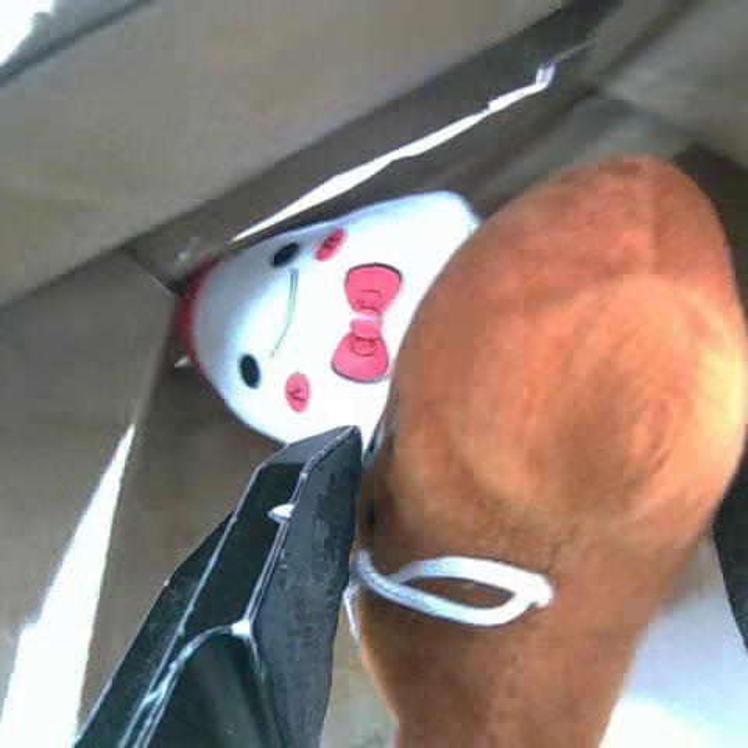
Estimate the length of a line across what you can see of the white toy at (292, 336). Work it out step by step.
True span: about 5.9 cm
Endpoints: (247, 426), (356, 210)
Span in pixels = sqrt((356 - 247)^2 + (426 - 210)^2) = 242 px
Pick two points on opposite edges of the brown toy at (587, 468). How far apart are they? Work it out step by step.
True span: about 4.6 cm
Endpoints: (387, 415), (718, 504)
Span in pixels = sqrt((718 - 387)^2 + (504 - 415)^2) = 343 px
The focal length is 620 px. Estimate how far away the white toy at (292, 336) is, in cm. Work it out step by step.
Depth = focal length * true span / span in pixels = 620 * 5.9 / 242 = 15.1 cm
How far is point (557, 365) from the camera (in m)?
0.07
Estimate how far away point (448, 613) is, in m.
0.08
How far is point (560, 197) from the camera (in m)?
0.08
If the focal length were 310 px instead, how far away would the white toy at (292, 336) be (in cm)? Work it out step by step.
Depth = focal length * true span / span in pixels = 310 * 5.9 / 242 = 7.6 cm
